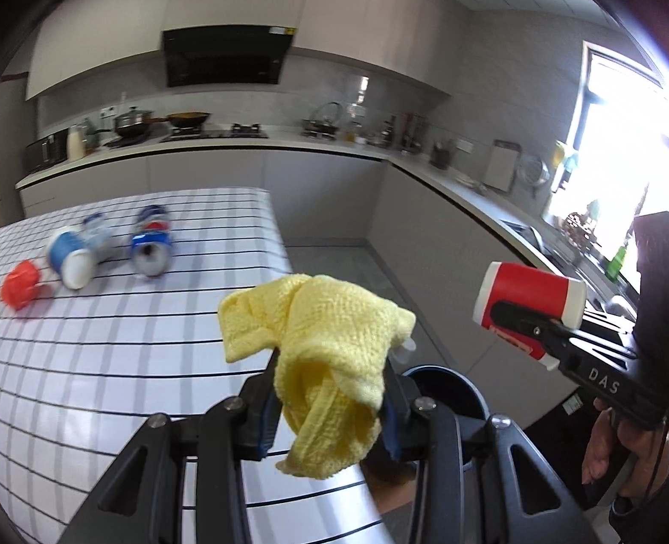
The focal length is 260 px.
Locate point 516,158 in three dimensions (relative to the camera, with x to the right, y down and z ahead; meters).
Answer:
(1.141, -0.731, 1.237)

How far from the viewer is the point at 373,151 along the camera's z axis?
5.578 feet

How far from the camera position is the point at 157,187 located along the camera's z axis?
129.1 cm

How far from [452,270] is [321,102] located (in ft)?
5.207

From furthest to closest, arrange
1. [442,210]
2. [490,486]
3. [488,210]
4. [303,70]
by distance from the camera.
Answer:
[303,70] > [442,210] > [488,210] > [490,486]

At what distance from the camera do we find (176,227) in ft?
1.210

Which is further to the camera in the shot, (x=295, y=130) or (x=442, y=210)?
(x=295, y=130)

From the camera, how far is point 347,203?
1.832 metres

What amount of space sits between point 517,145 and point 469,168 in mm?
446

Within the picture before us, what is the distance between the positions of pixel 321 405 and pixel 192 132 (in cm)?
187.4

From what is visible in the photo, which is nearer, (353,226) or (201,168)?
(201,168)

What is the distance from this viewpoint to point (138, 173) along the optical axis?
3.860 feet

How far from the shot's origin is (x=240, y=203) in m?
0.475

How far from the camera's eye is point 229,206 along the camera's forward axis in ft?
1.504

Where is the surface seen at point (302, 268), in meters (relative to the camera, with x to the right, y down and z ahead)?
(-0.212, -0.025, 1.737)

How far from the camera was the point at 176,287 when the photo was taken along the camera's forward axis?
0.875 feet

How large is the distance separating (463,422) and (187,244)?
1.264 ft

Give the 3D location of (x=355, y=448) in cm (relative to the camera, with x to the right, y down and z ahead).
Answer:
(0.8, 6.6, 8.2)

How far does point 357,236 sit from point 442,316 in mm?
984

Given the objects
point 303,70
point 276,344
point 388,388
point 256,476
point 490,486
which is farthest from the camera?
point 303,70

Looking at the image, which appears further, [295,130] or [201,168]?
[295,130]

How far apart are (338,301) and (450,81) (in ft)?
7.607

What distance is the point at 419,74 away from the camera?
1469mm
